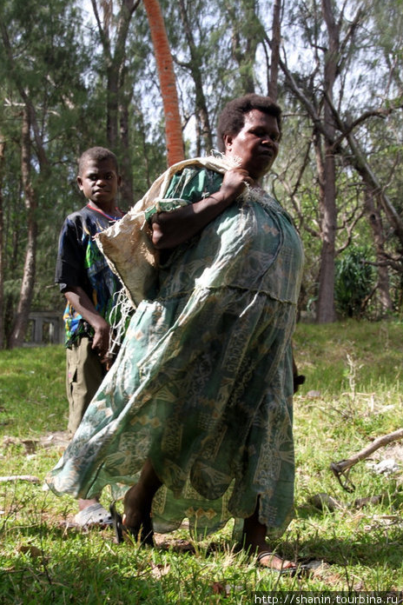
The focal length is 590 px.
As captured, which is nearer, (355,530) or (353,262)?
(355,530)

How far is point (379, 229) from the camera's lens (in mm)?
11755

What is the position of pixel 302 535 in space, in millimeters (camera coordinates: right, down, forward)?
(449, 1031, 2640)

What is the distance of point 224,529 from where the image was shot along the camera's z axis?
269 cm

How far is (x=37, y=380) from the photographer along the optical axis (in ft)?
23.3

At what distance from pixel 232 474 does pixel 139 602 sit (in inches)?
24.3

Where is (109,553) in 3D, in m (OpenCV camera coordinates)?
(-0.32, 0.89, 2.11)

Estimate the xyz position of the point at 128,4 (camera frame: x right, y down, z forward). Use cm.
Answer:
(-126, -513, 1025)

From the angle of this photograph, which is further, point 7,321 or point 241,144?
point 7,321

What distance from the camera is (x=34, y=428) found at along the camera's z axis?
498 centimetres

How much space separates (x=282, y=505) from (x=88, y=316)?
1.26m

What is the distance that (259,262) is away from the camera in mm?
2256

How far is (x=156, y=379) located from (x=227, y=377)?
261 mm

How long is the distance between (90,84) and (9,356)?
5303 millimetres

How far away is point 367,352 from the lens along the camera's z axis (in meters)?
8.14

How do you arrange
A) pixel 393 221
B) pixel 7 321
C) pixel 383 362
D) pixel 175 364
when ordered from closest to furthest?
pixel 175 364
pixel 383 362
pixel 393 221
pixel 7 321

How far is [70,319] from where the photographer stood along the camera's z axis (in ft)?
9.84

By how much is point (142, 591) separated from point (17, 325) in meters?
10.9

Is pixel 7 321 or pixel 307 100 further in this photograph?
pixel 7 321

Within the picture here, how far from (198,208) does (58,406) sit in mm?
4117

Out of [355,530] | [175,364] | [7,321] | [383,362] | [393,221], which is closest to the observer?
[175,364]

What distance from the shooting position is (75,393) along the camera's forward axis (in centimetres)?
293

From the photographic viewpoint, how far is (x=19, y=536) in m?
2.31
